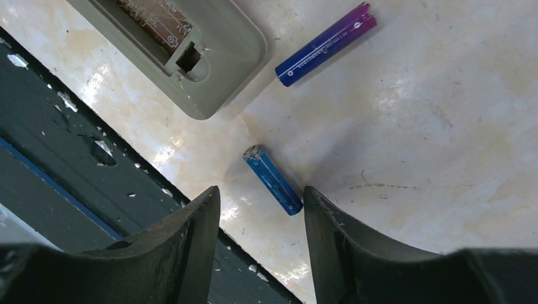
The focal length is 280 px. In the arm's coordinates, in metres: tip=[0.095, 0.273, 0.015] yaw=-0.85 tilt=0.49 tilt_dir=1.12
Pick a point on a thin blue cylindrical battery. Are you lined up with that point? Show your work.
Thin blue cylindrical battery: pixel (254, 156)
Spot straight below the gripper: (264, 185)
Offset right in the picture ≈ -0.003 m
Offset up in the picture ≈ 0.022 m
Picture right, in the arm's axes = (cos(yaw), sin(yaw)) = (cos(-0.85), sin(-0.85)) = (0.660, -0.751)
Picture up, in the arm's axes = (-sin(yaw), cos(yaw)) = (0.751, 0.660)
Move = offset right × picture right + offset up × picture up = -0.003 × (0.660, -0.751) + 0.022 × (0.751, 0.660) = (0.015, 0.017) m
New position = tip + move = (0.095, 0.273) + (0.015, 0.017) = (0.110, 0.290) m
Distance to move = √(0.015² + 0.017²) = 0.023 m
Lined up (within 0.02 m)? 0.023 ≥ 0.02, so no
